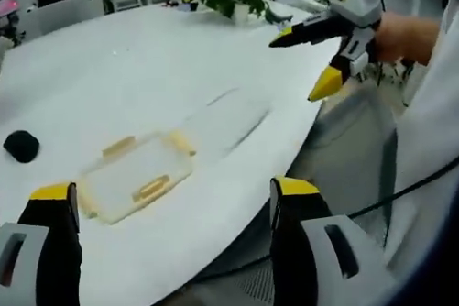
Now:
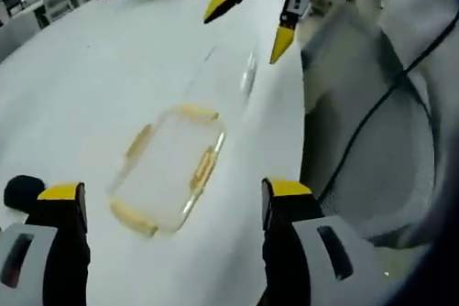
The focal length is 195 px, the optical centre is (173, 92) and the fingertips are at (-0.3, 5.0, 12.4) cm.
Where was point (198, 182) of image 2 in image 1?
[141, 198]
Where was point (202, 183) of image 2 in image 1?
[145, 200]
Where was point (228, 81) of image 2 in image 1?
[222, 129]
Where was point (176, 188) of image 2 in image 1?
[124, 194]
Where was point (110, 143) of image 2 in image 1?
[101, 138]
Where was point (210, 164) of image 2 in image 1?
[160, 189]
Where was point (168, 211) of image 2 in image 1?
[112, 208]
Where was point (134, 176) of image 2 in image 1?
[104, 171]
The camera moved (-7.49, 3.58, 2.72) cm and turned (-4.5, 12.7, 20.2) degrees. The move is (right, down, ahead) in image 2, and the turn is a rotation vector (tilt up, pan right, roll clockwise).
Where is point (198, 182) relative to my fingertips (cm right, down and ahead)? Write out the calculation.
Same point in image 1: (141, 198)
Lens distortion: noticeable, but triangulation still works here
Corrected for the turn = (141, 198) rotated by (4.5, -12.7, -20.2) degrees = (135, 195)
Disparity in x = 135 − 198 = -63 px
Pixels from centre = 135 − 173 = -38 px
Depth = (focal length × move right − pixels from centre × move ahead) ÷ disparity = (195 × (-7.49) − (-38) × 2.72) ÷ (-63) = (-1460.55 − (-103.36)) ÷ (-63) = -1357.19 ÷ (-63) = 21.5 cm
Right of the camera ≈ 3.0 cm
Down from the camera ≈ 10.8 cm
From the fingertips = (right, down, depth) − fingertips = (3.0, 10.8, 21.5) − (-0.3, 5.0, 12.4) = (3.3, 5.8, 9.1) cm
Between the fingers? no
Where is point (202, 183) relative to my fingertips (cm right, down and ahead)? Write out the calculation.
Same point in image 1: (145, 200)
Lens distortion: noticeable, but triangulation still works here
Corrected for the turn = (145, 200) rotated by (4.5, -12.7, -20.2) degrees = (139, 195)
Disparity in x = 139 − 202 = -63 px
Pixels from centre = 139 − 173 = -34 px
Depth = (focal length × move right − pixels from centre × move ahead) ÷ disparity = (195 × (-7.49) − (-34) × 2.72) ÷ (-63) = (-1460.55 − (-92.48)) ÷ (-63) = -1368.07 ÷ (-63) = 21.7 cm
Right of the camera ≈ 3.5 cm
Down from the camera ≈ 11.0 cm
From the fingertips = (right, down, depth) − fingertips = (3.5, 11.0, 21.7) − (-0.3, 5.0, 12.4) = (3.8, 6.0, 9.3) cm
Between the fingers? no
